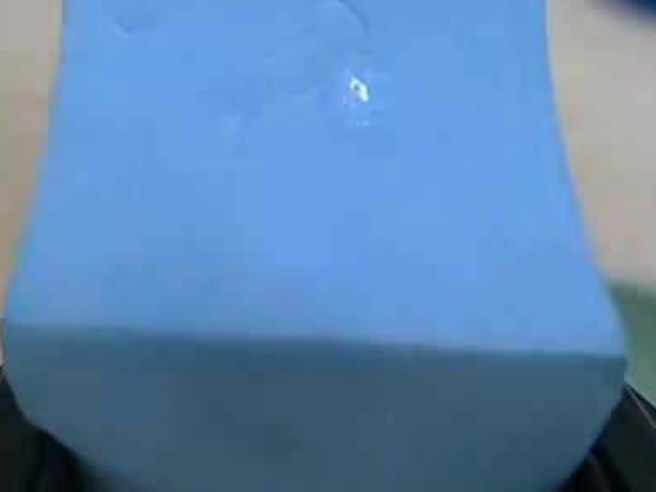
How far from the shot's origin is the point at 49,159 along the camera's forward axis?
5.9cm

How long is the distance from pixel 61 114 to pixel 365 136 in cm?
2.9

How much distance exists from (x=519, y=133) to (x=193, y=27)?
0.107 ft

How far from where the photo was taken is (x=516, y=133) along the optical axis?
6.4 centimetres

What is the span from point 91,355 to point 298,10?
38 mm

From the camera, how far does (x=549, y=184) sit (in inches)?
2.47

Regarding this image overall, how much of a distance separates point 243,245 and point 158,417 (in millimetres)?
17

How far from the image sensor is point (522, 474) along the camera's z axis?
0.065 metres

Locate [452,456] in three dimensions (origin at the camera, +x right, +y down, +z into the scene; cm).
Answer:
(1.1, 1.9, 6.2)

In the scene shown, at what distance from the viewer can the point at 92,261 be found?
5.5 cm

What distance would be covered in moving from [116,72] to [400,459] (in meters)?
0.045

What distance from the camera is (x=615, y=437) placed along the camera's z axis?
2.60 inches

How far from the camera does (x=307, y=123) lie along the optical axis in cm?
6.1

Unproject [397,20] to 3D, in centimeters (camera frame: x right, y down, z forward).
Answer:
(0.7, -2.2, 6.5)

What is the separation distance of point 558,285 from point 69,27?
0.171 feet

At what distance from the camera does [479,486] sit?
0.065 meters

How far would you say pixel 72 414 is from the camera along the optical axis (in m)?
0.057

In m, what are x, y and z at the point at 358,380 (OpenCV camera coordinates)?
(0.002, 0.011, 0.056)
